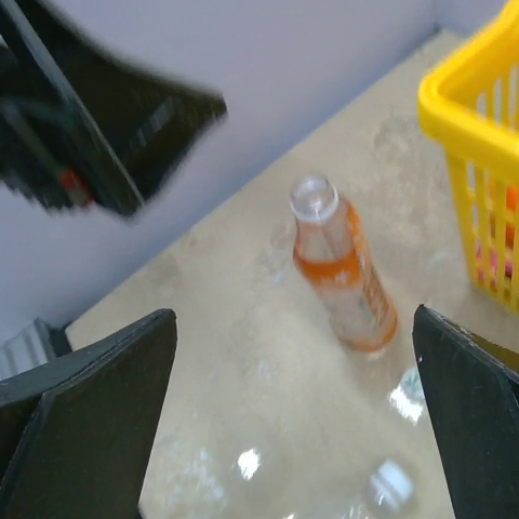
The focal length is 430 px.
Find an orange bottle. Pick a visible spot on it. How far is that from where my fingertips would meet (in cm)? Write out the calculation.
Where the fingertips would meet: pixel (292, 317), depth ≈ 14.9 cm
Orange bottle: pixel (332, 256), depth ≈ 28.3 cm
Ahead = object depth - fingertip depth = 28.3 - 14.9 = 13.4 cm
Right of the fingertips ≈ 2.5 cm
Down from the fingertips ≈ -2.4 cm
Total distance = √(ahead² + right² + down²) = √(13.4² + 2.5² + (-2.4)²) = 13.8 cm
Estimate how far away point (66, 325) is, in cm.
59.3
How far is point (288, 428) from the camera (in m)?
0.412
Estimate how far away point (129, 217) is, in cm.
18.3
